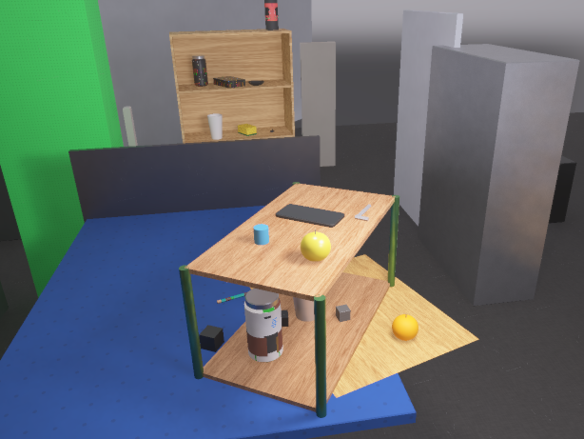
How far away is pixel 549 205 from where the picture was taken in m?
2.15

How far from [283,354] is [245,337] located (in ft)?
0.37

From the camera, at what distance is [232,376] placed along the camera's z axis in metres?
1.06

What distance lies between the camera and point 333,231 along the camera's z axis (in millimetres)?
1101

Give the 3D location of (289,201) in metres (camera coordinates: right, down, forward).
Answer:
(-0.005, -0.045, 1.274)

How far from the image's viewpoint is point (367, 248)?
2911mm

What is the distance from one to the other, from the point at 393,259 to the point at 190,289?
59.2cm

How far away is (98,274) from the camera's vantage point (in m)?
1.51

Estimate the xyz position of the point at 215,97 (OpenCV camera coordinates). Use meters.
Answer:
(-0.380, -0.606, 2.514)

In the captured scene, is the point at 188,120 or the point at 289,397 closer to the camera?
the point at 289,397

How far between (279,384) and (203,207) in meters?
1.02

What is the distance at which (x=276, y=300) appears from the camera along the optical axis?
3.453 feet

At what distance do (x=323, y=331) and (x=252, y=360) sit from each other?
0.953 feet

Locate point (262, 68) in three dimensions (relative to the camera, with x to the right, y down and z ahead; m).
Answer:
(-0.148, -0.753, 2.505)

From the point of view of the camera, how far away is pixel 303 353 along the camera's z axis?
1.12 meters

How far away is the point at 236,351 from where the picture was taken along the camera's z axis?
3.730ft

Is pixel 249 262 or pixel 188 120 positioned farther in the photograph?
pixel 188 120

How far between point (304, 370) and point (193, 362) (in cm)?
23.6

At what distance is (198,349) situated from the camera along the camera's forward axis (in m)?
1.05

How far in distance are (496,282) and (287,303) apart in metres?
1.38
